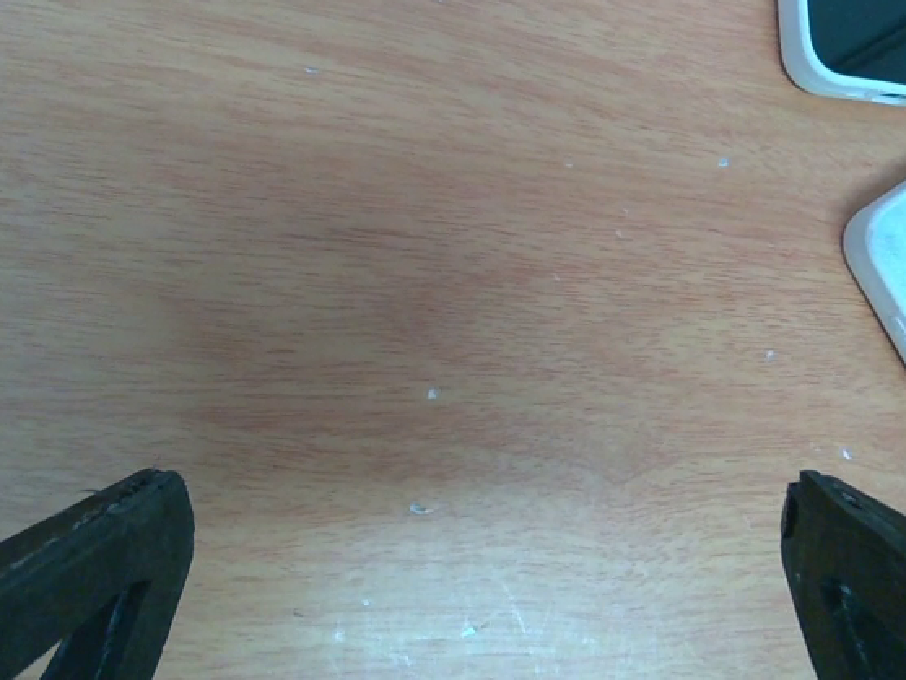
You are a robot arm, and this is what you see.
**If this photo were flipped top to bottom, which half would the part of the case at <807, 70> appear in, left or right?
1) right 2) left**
1)

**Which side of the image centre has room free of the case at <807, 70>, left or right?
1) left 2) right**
1)

